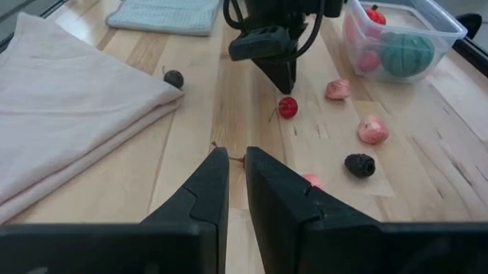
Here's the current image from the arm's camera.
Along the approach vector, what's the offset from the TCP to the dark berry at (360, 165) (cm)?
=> 15.1 cm
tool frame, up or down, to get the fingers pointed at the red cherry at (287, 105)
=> down
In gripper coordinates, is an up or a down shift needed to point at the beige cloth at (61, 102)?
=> down
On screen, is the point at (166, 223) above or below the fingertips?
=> below
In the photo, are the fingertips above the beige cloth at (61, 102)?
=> no
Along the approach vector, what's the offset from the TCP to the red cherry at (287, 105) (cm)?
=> 23.5 cm
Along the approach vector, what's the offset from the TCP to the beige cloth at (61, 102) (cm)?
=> 23.2 cm
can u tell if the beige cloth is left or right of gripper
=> left
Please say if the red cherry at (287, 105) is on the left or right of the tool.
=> right
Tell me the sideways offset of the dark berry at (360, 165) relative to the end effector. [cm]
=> right: 13.1 cm
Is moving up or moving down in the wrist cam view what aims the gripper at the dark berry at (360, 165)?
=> down
